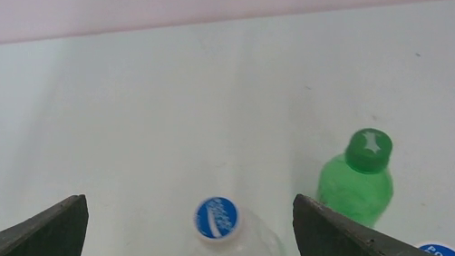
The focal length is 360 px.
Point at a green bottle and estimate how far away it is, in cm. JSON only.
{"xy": [355, 183], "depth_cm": 28.7}
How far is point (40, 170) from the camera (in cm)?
52.8
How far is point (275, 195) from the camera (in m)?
0.43
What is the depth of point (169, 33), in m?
0.65
